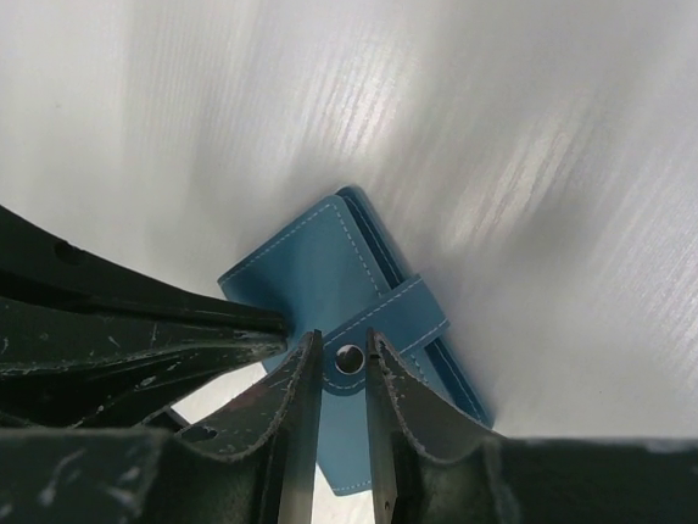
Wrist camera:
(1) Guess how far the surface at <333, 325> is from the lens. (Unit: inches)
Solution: 7.0 in
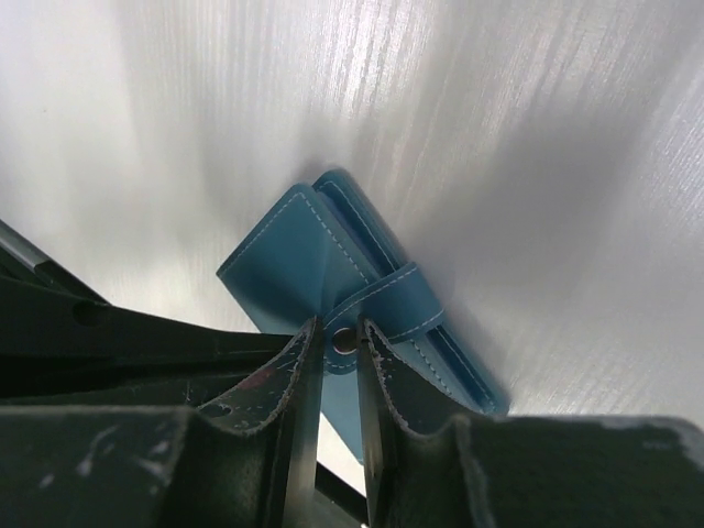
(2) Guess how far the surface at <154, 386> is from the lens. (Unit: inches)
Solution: 5.1 in
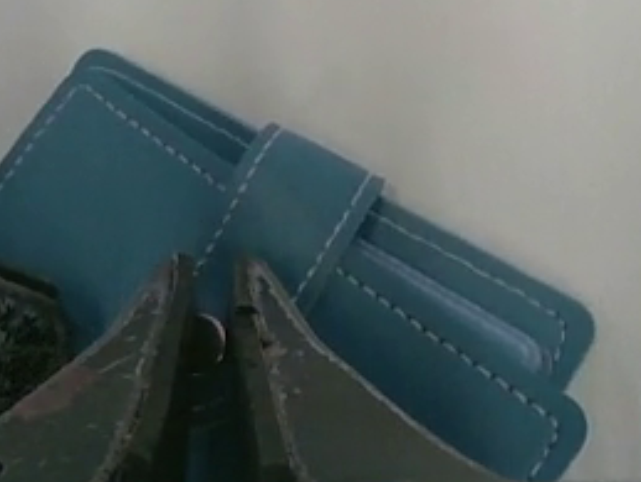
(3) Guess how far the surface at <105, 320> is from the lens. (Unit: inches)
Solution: 6.2 in
